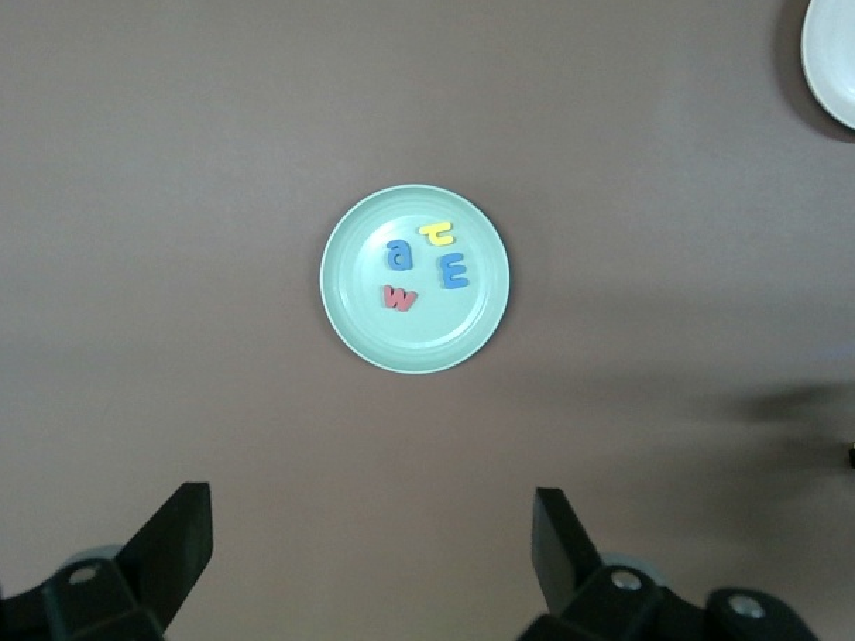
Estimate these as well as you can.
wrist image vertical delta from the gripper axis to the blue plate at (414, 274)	up by 60 millimeters
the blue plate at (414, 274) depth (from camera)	595 millimeters
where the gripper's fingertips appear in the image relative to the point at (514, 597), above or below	above
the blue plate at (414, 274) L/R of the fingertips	right
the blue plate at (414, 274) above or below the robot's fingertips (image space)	above
